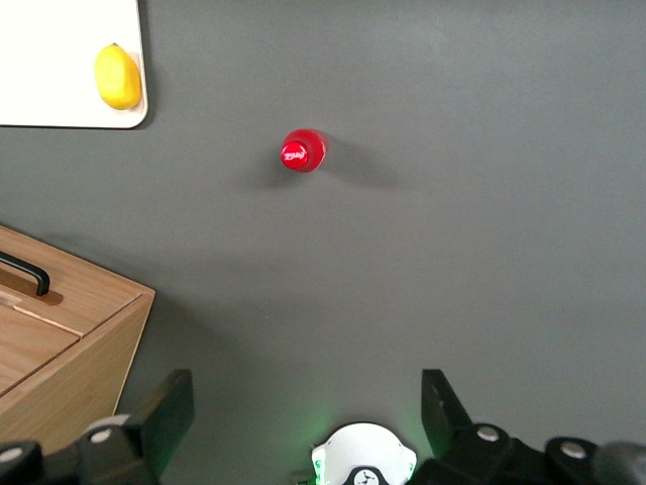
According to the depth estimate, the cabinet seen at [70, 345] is 461 millimeters from the camera.
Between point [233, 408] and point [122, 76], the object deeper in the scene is point [233, 408].
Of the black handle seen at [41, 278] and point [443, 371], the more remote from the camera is point [443, 371].
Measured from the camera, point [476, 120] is 558 millimeters away.
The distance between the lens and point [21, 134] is 581 millimeters.
